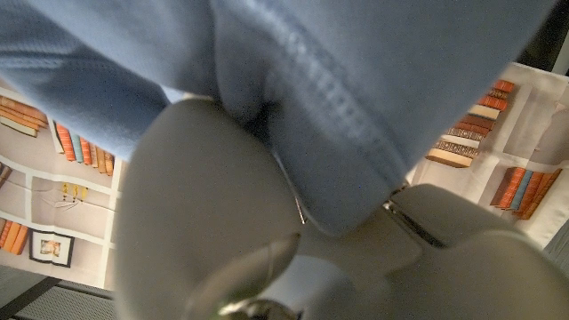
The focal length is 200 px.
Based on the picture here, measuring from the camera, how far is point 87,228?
53.2 centimetres

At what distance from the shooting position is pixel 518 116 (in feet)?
1.584

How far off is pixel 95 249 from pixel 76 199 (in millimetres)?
135

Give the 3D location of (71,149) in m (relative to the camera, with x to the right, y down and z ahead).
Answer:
(-0.537, -0.046, 0.495)

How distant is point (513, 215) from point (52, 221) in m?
1.233

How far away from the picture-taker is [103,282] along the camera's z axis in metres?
0.563

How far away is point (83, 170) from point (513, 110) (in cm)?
108.3

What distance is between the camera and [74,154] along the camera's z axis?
0.499 meters

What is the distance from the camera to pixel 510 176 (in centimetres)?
50.6

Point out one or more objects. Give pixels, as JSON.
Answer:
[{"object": "blue fabric", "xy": [356, 89]}]

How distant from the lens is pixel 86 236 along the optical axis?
1.760 ft

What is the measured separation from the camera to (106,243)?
53.9cm

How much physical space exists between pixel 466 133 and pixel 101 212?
94.5cm

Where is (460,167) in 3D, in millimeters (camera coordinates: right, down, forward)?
(443, -5, 497)

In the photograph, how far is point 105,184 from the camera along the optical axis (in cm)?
51.0
